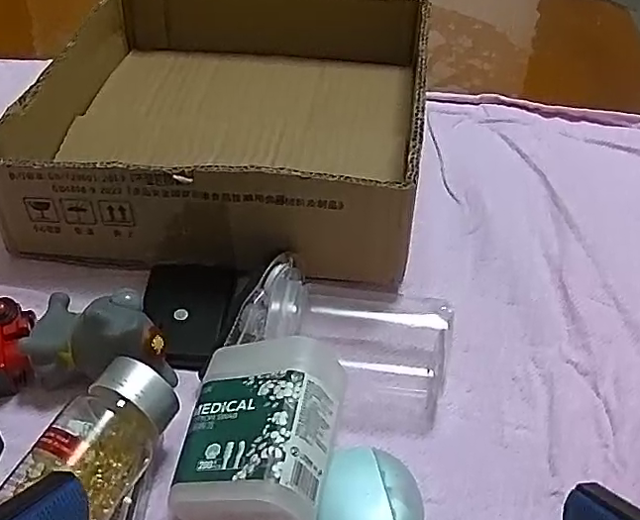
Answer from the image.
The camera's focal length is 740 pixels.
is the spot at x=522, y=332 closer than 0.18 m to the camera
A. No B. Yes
A. No
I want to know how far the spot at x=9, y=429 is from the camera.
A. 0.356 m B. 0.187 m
A. 0.356 m
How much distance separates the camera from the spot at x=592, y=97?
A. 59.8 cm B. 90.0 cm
A. 59.8 cm
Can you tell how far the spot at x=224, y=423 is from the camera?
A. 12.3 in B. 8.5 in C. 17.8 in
A. 12.3 in
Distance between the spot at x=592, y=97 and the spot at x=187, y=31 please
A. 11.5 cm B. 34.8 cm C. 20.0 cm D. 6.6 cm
B. 34.8 cm
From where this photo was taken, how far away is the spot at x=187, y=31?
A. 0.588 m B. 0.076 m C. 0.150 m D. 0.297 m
A. 0.588 m
